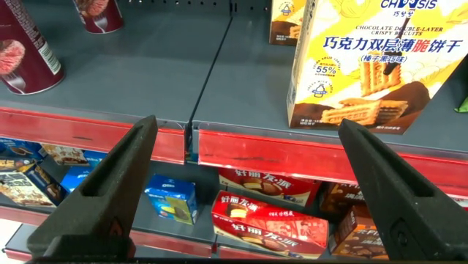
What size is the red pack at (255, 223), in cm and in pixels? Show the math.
Physical size ≈ 24.1 cm
Edge pixels: (212, 211), (326, 244)
Apparent size = sqrt((326 - 212)^2 + (244 - 211)^2) = 119 px
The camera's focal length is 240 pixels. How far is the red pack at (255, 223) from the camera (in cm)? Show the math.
Depth = focal length * physical size / apparent size = 240 * 24.1 / 119 = 48.6 cm
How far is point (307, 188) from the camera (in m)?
0.590
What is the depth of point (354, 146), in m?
0.107
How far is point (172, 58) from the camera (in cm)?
35.0
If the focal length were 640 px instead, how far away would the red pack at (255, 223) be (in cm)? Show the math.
Depth = focal length * physical size / apparent size = 640 * 24.1 / 119 = 129.6 cm
